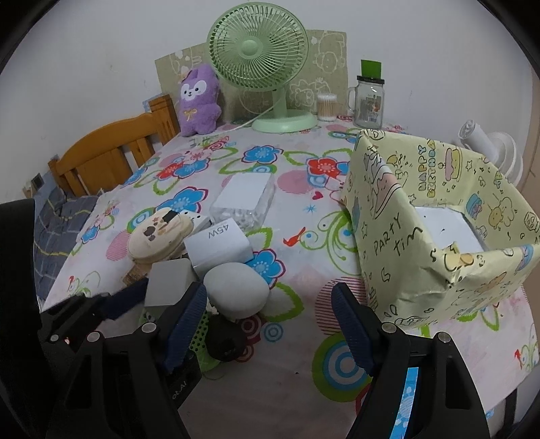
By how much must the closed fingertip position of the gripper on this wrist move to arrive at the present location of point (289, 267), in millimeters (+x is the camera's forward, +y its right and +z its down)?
(61, 18, -3)

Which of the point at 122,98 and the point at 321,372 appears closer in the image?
the point at 321,372

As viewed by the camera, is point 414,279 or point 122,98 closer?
point 414,279

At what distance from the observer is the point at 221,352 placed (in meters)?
0.125

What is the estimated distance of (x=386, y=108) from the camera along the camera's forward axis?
500 millimetres

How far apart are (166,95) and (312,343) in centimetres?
73.2

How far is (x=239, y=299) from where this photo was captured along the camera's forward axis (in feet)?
0.491

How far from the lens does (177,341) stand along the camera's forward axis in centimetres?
7.1

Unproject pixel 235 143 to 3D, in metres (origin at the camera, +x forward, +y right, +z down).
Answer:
(0.428, -0.074, -0.194)

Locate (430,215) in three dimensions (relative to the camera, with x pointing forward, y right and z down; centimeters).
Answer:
(20.0, 20.1, -2.0)

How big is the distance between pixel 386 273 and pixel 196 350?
14.6cm

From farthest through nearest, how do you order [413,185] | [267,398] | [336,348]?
[413,185]
[336,348]
[267,398]

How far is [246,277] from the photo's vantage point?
0.163 metres

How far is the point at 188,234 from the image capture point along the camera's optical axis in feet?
0.669

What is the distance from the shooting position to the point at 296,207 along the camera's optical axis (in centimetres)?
24.8

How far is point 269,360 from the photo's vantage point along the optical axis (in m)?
0.133

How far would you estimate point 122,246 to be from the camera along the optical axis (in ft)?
0.780

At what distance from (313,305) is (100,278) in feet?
0.849

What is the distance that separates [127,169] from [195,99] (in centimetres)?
48.9

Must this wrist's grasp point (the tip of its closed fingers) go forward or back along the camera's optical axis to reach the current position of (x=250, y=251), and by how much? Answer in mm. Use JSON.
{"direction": "forward", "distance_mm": 61}

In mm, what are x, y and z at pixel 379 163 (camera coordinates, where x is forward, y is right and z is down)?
(121, 75, -46)

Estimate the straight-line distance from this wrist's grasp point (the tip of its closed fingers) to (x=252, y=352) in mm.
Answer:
57

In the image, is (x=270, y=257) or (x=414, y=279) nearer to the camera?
(x=414, y=279)

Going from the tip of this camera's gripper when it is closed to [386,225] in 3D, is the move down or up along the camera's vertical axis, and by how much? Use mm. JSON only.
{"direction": "up", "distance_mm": 40}

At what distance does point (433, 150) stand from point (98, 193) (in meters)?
1.164

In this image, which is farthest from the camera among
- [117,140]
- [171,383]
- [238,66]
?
[117,140]

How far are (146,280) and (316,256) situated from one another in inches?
6.25
